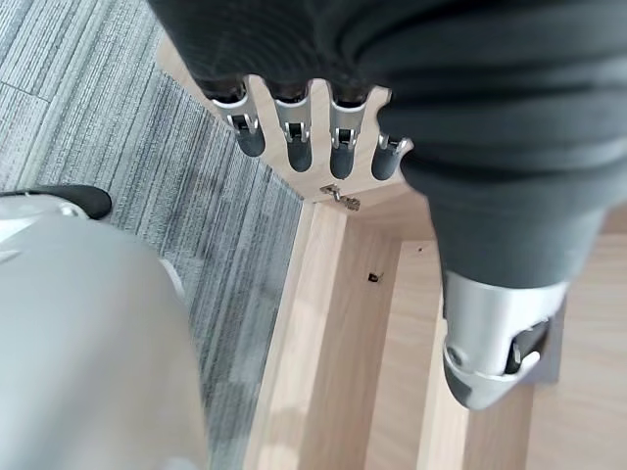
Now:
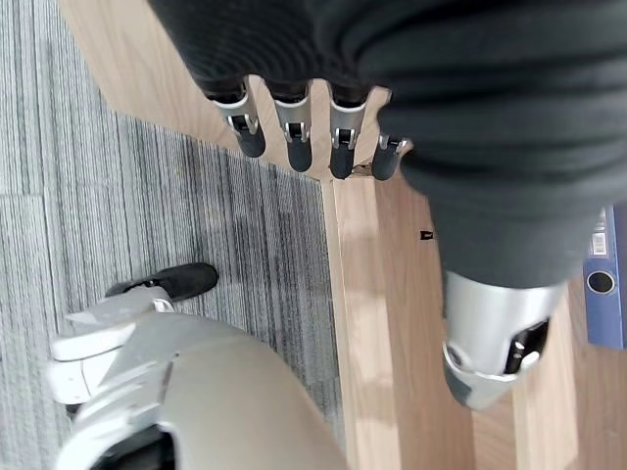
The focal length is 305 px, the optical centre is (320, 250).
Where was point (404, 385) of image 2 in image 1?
[316, 407]
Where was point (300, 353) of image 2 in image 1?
[232, 348]
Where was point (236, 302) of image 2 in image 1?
[191, 276]
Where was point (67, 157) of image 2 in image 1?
[90, 81]
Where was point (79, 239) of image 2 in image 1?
[65, 157]
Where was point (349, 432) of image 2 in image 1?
[250, 442]
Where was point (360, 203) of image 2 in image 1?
[331, 230]
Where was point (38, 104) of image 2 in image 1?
[86, 26]
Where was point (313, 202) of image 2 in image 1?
[291, 215]
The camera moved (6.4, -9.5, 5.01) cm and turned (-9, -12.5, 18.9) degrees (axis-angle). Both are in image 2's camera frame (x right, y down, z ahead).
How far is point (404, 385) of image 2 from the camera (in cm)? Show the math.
In image 1: (316, 407)
Lens distortion: small
With the camera's turn undone = (316, 407) rotated by (9, 12.5, -18.9) degrees = (423, 338)
Parallax in y = 338 - 385 = -47 px
Pixels from centre = 338 - 250 = 88 px
Depth = (focal length * move down - pixels from centre * move ahead) / parallax = (305 * (-9.5) - 88 * 5.01) / (-47) = (-2897.5 - 440.88) / (-47) = -3338.38 / (-47) = 71.0 cm
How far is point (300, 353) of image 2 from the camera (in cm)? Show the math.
In image 1: (232, 348)
Lens distortion: small
With the camera's turn undone = (232, 348) rotated by (9, 12.5, -18.9) degrees = (328, 307)
Parallax in y = 307 - 353 = -46 px
Pixels from centre = 307 - 250 = 57 px
Depth = (focal length * move down - pixels from centre * move ahead) / parallax = (305 * (-9.5) - 57 * 5.01) / (-46) = (-2897.5 - 285.57) / (-46) = -3183.07 / (-46) = 69.2 cm
